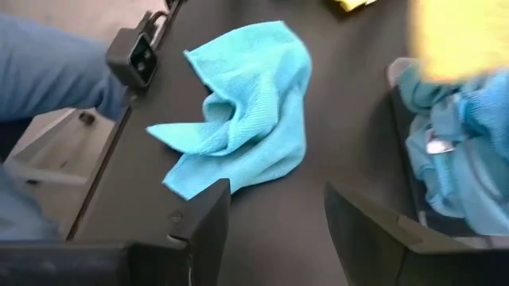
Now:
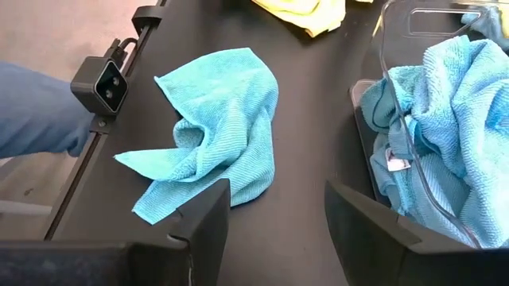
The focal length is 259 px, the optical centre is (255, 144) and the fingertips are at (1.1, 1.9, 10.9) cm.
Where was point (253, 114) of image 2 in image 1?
[285, 89]
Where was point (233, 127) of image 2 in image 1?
[265, 102]
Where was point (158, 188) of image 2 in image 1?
[188, 161]
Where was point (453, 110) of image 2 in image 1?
out of view
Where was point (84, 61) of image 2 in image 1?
[118, 34]
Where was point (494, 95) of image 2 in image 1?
out of view
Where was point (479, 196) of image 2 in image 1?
out of view
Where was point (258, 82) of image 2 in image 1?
[291, 57]
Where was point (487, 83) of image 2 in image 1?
out of view
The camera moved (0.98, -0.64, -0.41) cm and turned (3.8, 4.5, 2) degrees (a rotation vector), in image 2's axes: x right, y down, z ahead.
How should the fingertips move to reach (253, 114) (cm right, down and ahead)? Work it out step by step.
Match in image 1: (285, 89)
Lens distortion: small
With the camera's turn undone = (285, 89) rotated by (-3.8, -4.5, -2) degrees = (263, 106)
Parallax in x = 263 - 253 = 10 px
Pixels from centre = 263 - 255 = 8 px
Depth = (focal length · move right - pixels from centre · move ahead) / parallax = (259 · 0.98 - 8 · (-0.41)) / 10 = (253.82 - (-3.28)) / 10 = 257.1 / 10 = 25.7 cm
Right of the camera = (x - centre x) · depth / focal length = (253 - 255) · 25.7 / 259 = -0.2 cm
Down from the camera = (y - centre y) · depth / focal length = (114 - 144) · 25.7 / 259 = -3.0 cm
From the fingertips = (right, down, depth) - fingertips = (-0.2, -3.0, 25.7) - (1.1, 1.9, 10.9) = (-1.3, -4.9, 14.8) cm
If I closed now, would that point be between the fingertips? no
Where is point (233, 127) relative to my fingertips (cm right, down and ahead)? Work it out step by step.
Match in image 1: (265, 102)
Lens distortion: small
With the camera's turn undone = (265, 102) rotated by (-3.8, -4.5, -2) degrees = (243, 119)
Parallax in x = 243 - 233 = 10 px
Pixels from centre = 243 - 255 = -12 px
Depth = (focal length · move right - pixels from centre · move ahead) / parallax = (259 · 0.98 - (-12) · (-0.41)) / 10 = (253.82 - 4.92) / 10 = 248.9 / 10 = 24.9 cm
Right of the camera = (x - centre x) · depth / focal length = (233 - 255) · 24.9 / 259 = -2.1 cm
Down from the camera = (y - centre y) · depth / focal length = (127 - 144) · 24.9 / 259 = -1.6 cm
From the fingertips = (right, down, depth) - fingertips = (-2.1, -1.6, 24.9) - (1.1, 1.9, 10.9) = (-3.2, -3.5, 14.0) cm
If I closed now, would that point be between the fingertips? no
